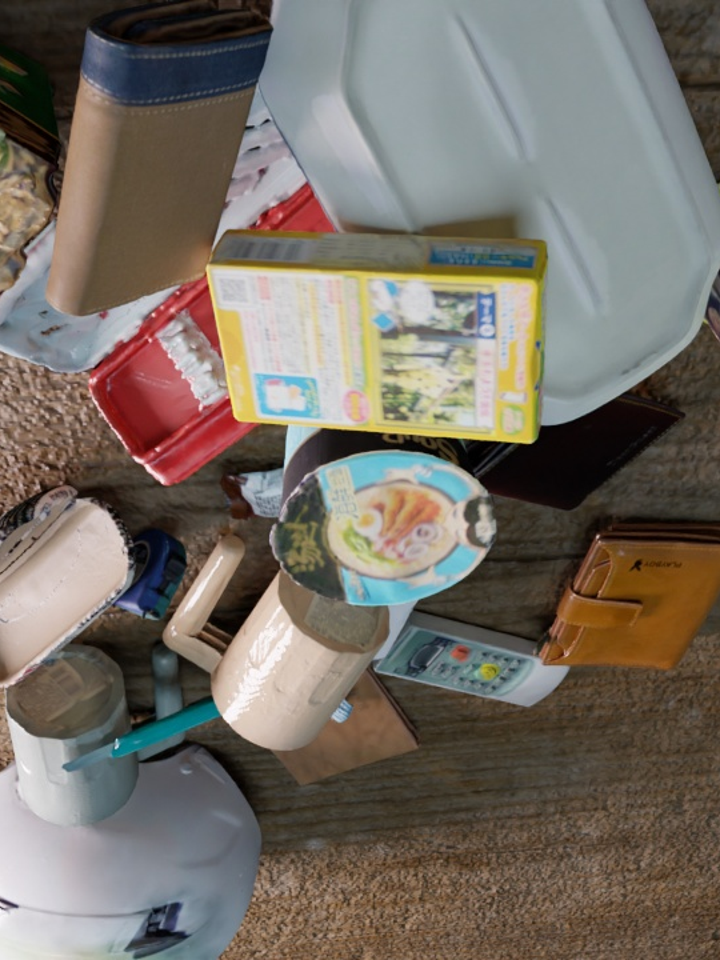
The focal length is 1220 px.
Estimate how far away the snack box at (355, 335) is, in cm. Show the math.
Opposite edges: (215, 324), (544, 339)
Real size: about 14.2 cm
Size in the image = sqrt((544 - 215)^2 + (339 - 324)^2) = 329 px
Distance = focal length * real size / size in the image = 1220 * 14.2 / 329 = 52.7 cm
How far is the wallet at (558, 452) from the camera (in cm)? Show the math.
Opposite edges: (476, 477), (683, 414)
Real size: about 12.1 cm
Size in the image = sqrt((683 - 476)^2 + (477 - 414)^2) = 216 px
Distance = focal length * real size / size in the image = 1220 * 12.1 / 216 = 68.3 cm
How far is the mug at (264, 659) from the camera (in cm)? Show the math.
Opposite edges: (186, 591), (349, 693)
Real size: about 12.2 cm
Size in the image = sqrt((349 - 186)^2 + (693 - 591)^2) = 192 px
Distance = focal length * real size / size in the image = 1220 * 12.2 / 192 = 77.5 cm
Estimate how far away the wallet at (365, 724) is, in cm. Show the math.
Opposite edges: (300, 784), (397, 702)
Real size: about 9.4 cm
Size in the image = sqrt((397 - 300)^2 + (784 - 702)^2) = 127 px
Distance = focal length * real size / size in the image = 1220 * 9.4 / 127 = 90.3 cm
